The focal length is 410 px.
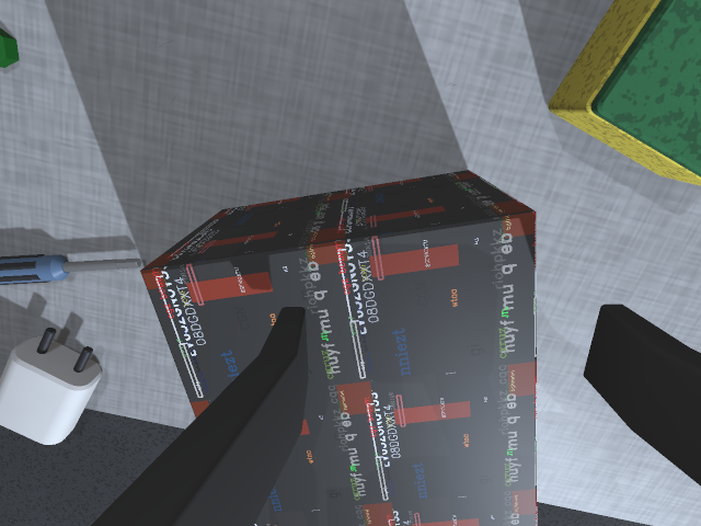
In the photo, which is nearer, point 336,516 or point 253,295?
point 253,295

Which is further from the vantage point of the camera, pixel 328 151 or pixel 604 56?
pixel 328 151

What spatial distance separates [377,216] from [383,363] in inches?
1.79

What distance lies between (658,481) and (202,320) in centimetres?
27.3

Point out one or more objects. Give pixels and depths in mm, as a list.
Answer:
- box (378, 345): 122 mm
- charger (46, 388): 197 mm
- screwdriver (53, 267): 185 mm

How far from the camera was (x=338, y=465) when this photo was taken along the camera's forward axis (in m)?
0.140

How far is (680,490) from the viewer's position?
23.8 cm

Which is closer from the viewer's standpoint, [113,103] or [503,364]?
[503,364]

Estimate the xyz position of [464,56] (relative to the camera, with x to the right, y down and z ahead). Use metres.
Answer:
(0.045, -0.081, 0.159)

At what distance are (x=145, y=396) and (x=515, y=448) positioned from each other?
191mm

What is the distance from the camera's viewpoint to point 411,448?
136mm

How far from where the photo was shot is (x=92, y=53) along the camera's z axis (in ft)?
0.535

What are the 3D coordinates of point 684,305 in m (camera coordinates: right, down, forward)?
(0.160, 0.020, 0.195)

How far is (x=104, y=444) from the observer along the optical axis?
23.9cm

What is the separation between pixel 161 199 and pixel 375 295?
121 mm

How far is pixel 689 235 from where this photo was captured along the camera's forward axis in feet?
0.599

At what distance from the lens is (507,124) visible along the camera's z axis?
0.551 ft

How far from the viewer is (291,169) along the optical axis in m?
0.177
